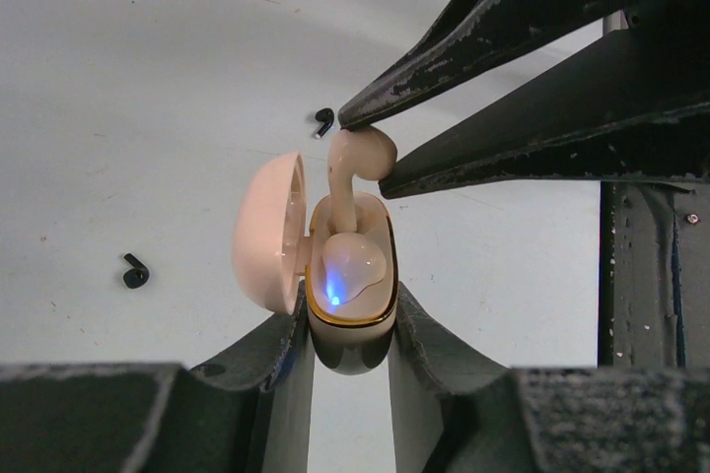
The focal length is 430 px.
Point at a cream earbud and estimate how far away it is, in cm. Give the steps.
Pixel: (352, 253)
Edge pixels: (351, 233), (357, 294)
Size in the image = sqrt((357 - 351)^2 + (294 - 233)^2) = 61 px
True size ≈ 1.5 cm
Distance from the camera = focal length * true size / size in the image = 430 * 1.5 / 61 = 10.6 cm
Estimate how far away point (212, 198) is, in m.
0.365
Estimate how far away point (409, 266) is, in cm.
35.8
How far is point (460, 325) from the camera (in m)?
0.341
